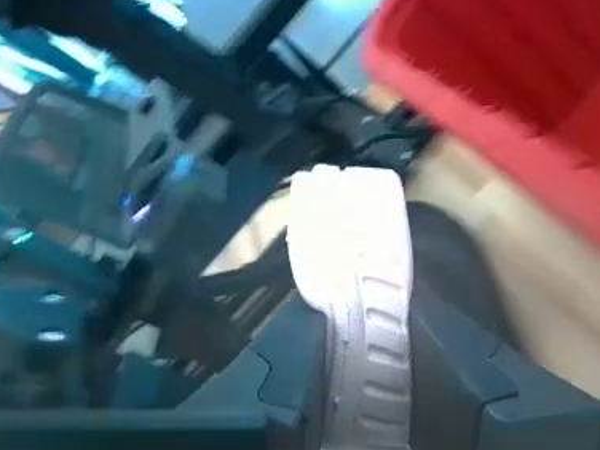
- camera-to-spot at <586, 128> distance: 437 millimetres
- farther object (the spot at <560, 372> | the spot at <426, 161>): the spot at <426, 161>
- real distance the spot at <422, 181> to the spot at <426, 161>: 26 millimetres
